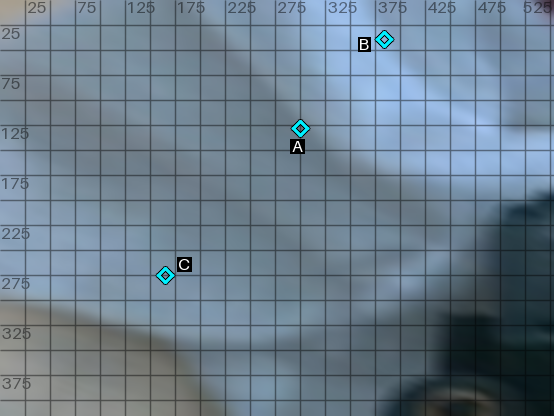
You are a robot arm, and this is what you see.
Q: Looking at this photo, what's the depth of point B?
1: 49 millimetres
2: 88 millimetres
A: 2
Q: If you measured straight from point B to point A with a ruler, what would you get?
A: 12 millimetres.
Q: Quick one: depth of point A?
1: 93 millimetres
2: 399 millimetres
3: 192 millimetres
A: 1
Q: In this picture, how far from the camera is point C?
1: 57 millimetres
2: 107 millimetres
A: 2
